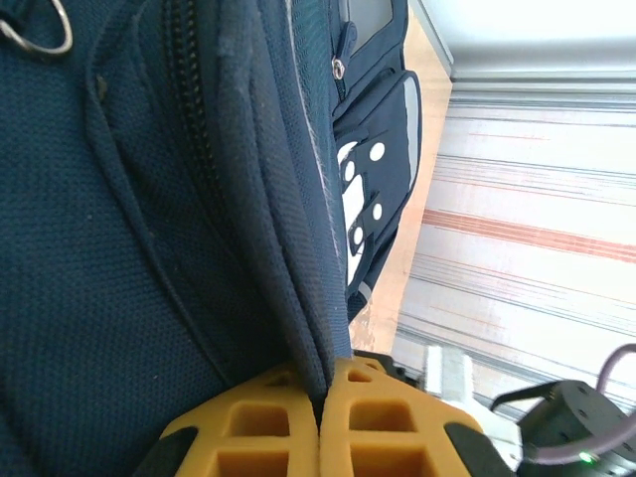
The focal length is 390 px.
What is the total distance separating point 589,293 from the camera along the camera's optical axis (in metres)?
0.604

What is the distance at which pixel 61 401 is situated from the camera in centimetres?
6.3

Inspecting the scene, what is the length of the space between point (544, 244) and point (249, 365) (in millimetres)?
684

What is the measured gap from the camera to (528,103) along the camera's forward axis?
2.206 feet

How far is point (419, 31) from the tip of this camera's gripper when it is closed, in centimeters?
55.3

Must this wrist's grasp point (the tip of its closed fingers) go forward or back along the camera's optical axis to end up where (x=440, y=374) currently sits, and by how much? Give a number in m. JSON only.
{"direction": "forward", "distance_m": 0.111}

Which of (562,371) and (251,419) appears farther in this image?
(562,371)

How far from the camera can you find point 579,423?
0.217 meters

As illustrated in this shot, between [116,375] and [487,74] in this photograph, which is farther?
[487,74]

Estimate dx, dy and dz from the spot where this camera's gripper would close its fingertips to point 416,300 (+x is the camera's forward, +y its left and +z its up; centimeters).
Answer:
(65.1, -19.3, -8.4)

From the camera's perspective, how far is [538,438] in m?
0.233

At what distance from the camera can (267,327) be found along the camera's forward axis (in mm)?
84

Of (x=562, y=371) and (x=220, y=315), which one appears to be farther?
(x=562, y=371)

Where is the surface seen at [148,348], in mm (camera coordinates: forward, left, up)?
(72, 31, -20)

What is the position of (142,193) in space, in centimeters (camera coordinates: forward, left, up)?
(7.3, 3.2, 0.8)

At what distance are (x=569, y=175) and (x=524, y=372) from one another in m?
0.333

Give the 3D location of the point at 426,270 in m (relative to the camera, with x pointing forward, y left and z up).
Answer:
(0.741, -0.213, -0.061)

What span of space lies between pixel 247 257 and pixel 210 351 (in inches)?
0.89

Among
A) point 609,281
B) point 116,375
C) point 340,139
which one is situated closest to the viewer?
point 116,375

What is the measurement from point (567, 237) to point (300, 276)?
2.269 feet

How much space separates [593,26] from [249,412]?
29.38 inches

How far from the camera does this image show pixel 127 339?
69 mm

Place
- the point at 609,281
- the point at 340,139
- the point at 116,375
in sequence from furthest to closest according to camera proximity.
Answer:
the point at 609,281 > the point at 340,139 > the point at 116,375

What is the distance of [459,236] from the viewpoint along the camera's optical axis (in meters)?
0.715

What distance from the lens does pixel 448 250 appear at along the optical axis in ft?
2.374

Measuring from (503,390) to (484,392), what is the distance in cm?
3.1

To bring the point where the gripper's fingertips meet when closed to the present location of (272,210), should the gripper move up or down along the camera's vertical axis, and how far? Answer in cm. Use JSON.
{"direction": "up", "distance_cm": 4.0}
